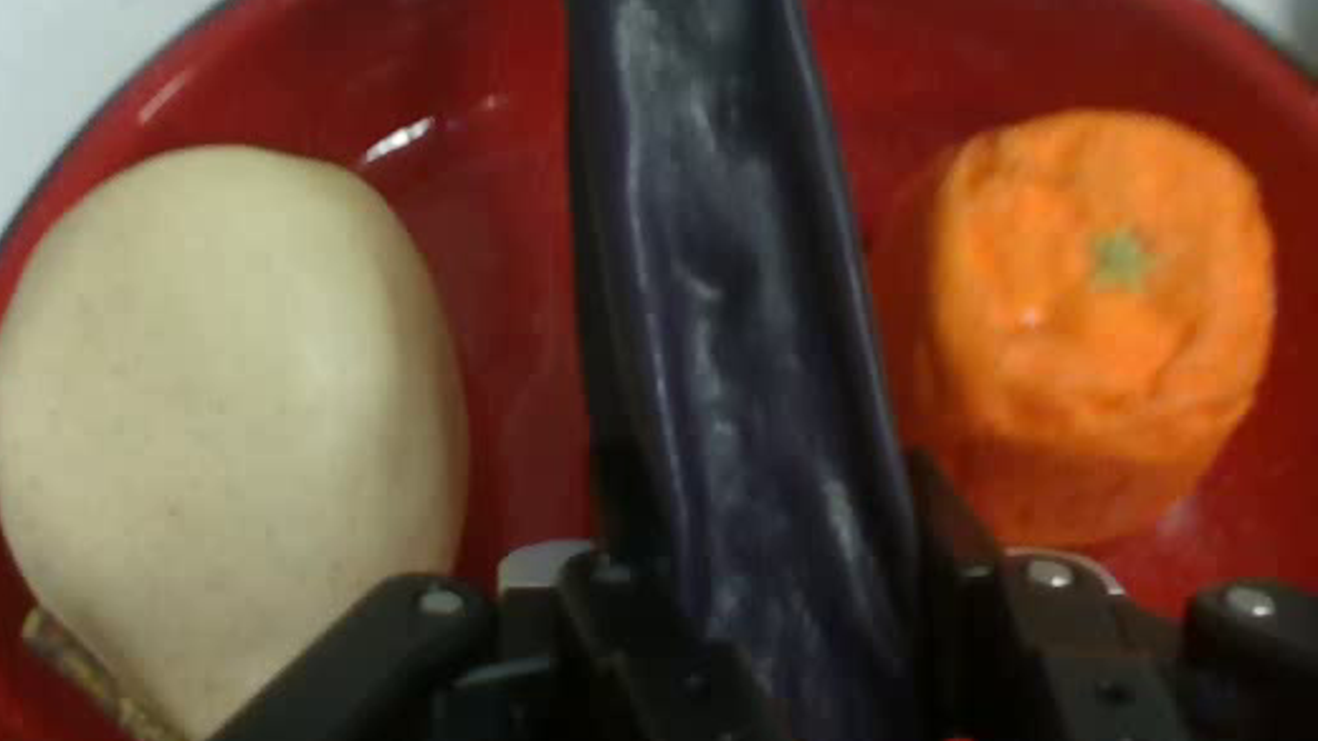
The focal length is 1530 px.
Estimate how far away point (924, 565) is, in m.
0.157
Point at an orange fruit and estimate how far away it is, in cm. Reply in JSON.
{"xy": [1076, 317], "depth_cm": 21.1}
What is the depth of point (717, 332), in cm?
16.1
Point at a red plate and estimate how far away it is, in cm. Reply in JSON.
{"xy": [206, 61], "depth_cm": 25.3}
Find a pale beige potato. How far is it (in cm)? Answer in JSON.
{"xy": [216, 405], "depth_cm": 20.4}
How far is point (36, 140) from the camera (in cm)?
29.4
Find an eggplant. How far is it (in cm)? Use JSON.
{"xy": [727, 279], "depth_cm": 16.3}
